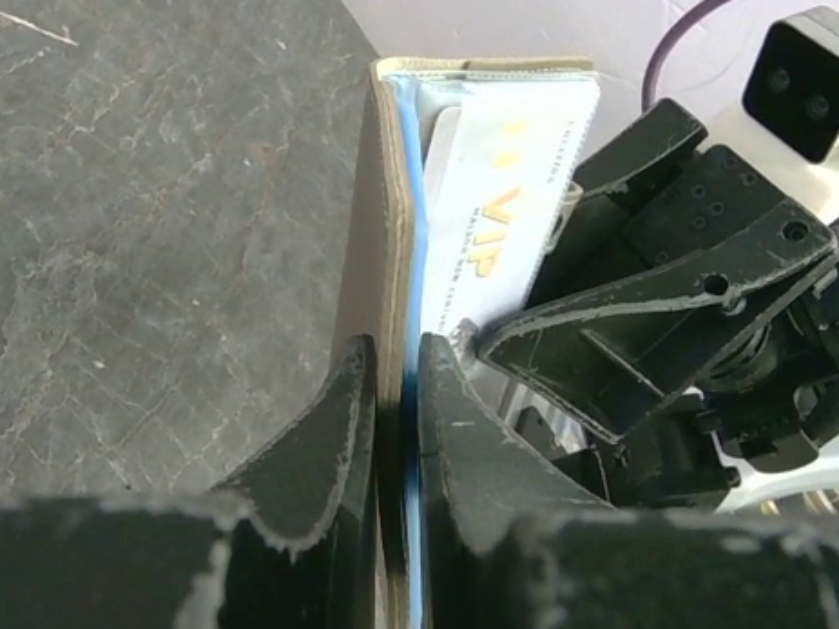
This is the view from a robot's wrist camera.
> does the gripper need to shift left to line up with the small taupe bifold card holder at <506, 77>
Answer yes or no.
No
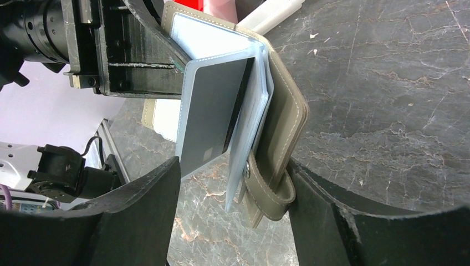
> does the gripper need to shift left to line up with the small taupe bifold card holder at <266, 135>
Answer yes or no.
No
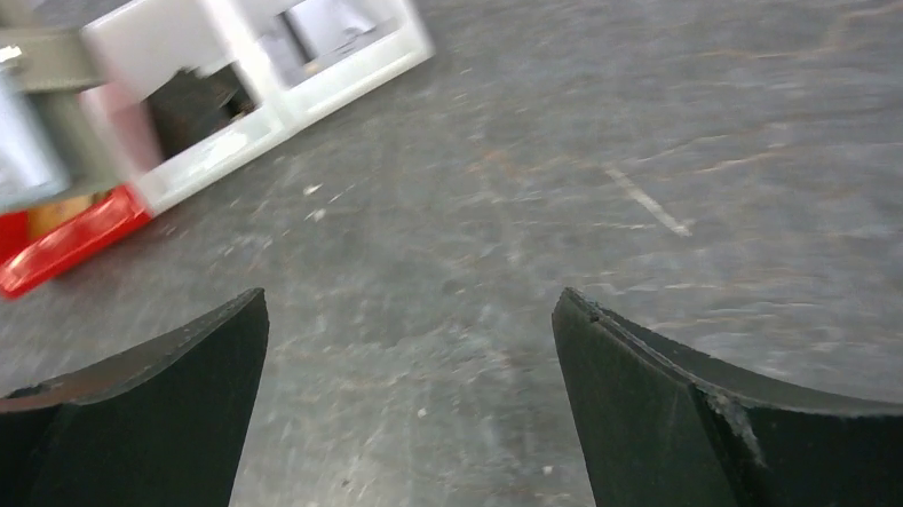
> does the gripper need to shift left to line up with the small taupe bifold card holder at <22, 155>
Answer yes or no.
Yes
